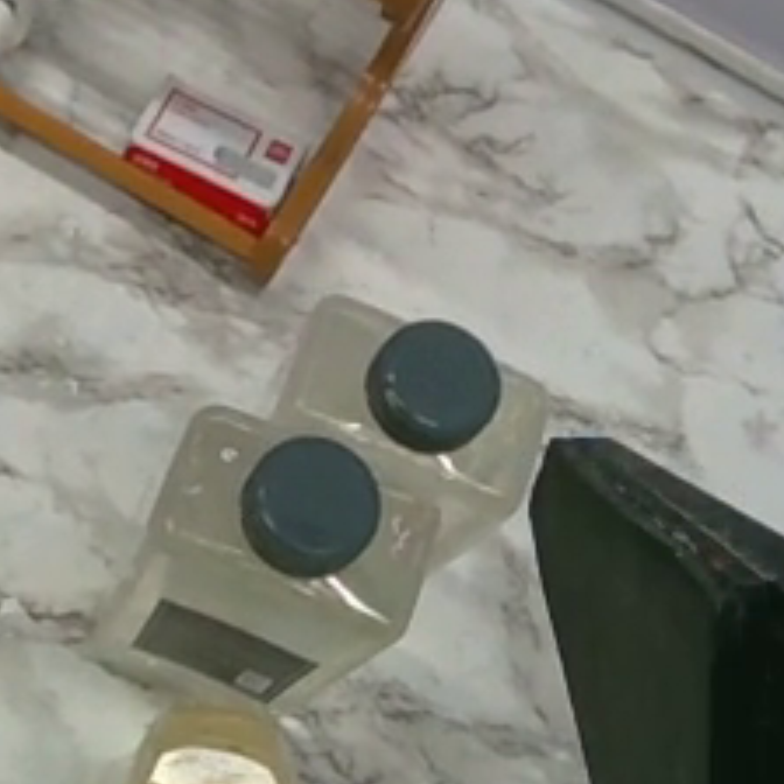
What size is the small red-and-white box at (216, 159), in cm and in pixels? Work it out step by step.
Real size ≈ 6.8 cm
Edges: (138, 120), (282, 192)
Size in the image = √((282 - 138)² + (192 - 120)²) = 161 px
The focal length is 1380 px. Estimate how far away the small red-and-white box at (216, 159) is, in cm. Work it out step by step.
Distance = focal length × real size / size in the image = 1380 × 6.8 / 161 = 58.3 cm
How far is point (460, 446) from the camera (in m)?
0.379
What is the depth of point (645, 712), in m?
0.117
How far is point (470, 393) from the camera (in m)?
0.376
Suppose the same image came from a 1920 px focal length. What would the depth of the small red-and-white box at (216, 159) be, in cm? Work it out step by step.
Distance = focal length × real size / size in the image = 1920 × 6.8 / 161 = 81.1 cm
